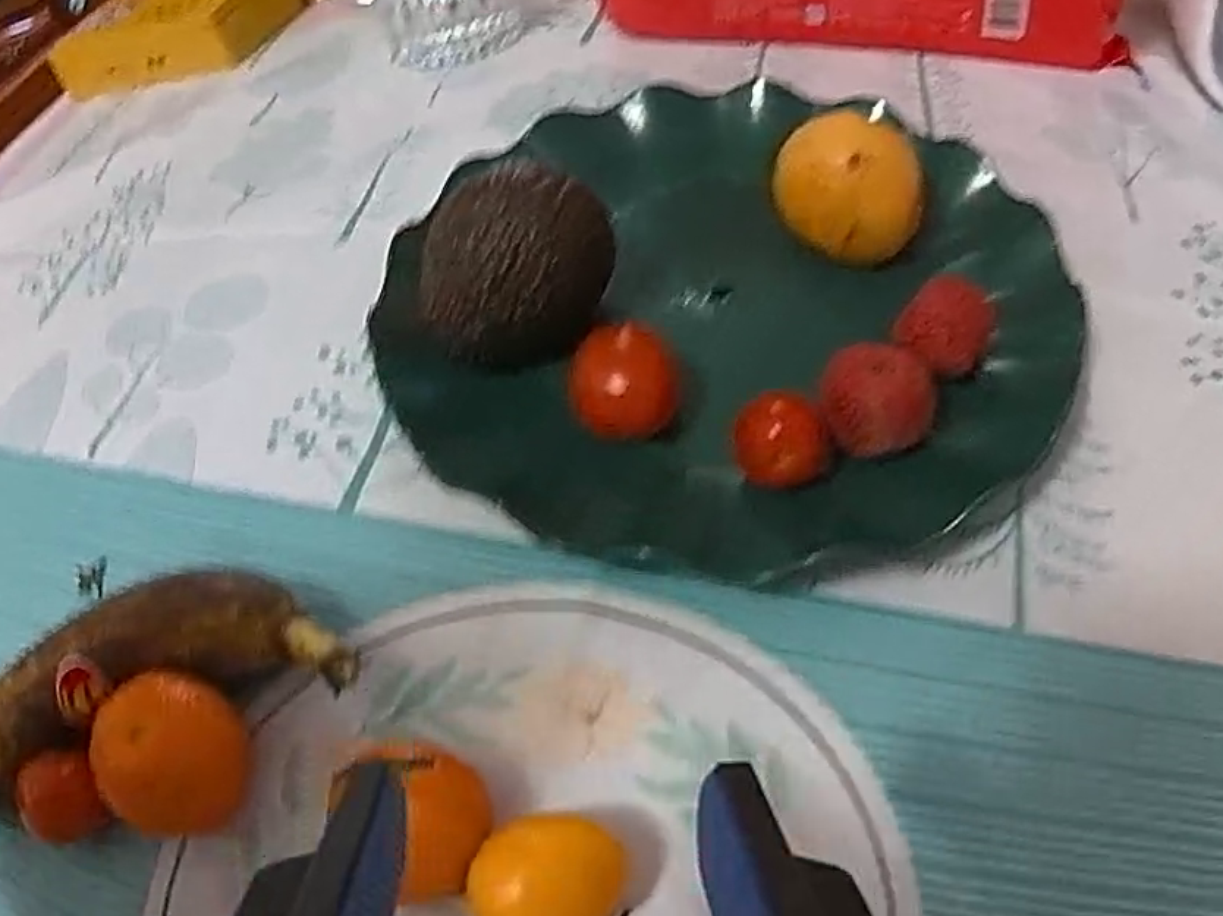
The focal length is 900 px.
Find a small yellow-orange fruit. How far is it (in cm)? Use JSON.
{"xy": [544, 875], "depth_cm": 18.8}
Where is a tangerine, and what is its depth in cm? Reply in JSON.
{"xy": [442, 821], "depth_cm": 19.7}
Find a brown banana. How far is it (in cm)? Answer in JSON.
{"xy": [118, 663], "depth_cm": 23.5}
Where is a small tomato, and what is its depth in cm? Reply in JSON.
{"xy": [60, 795], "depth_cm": 22.5}
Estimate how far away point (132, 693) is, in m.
0.222
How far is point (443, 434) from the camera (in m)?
0.271
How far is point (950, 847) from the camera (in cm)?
19.8
